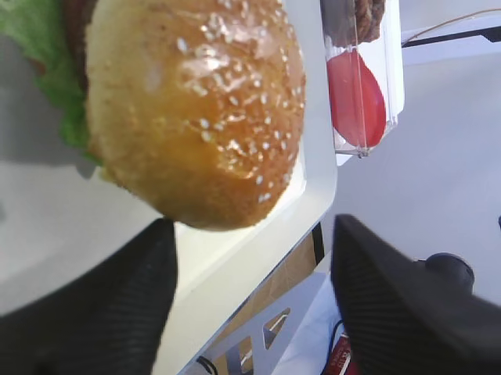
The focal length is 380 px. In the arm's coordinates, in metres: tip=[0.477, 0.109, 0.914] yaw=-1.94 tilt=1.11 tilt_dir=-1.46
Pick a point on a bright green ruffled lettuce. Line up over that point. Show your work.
Bright green ruffled lettuce: pixel (32, 23)
Where the gripper would land: (106, 244)
Gap right in the picture ≈ -0.046 m
Gap up in the picture ≈ 0.068 m
Picture right, in the arm's axes = (cos(yaw), sin(yaw)) = (cos(-1.94), sin(-1.94)) = (-0.361, -0.933)
Picture up, in the arm's axes = (-sin(yaw), cos(yaw)) = (0.933, -0.361)
Move = gap right × picture right + gap up × picture up = -0.046 × (-0.361, -0.933) + 0.068 × (0.933, -0.361) = (0.080, 0.018) m
Target = tip + move = (0.477, 0.109) + (0.080, 0.018) = (0.557, 0.127) m
Length of the move = √(0.080² + 0.018²) = 0.082 m
Already lined up (within 0.02 m)? 0.082 ≥ 0.02, so no
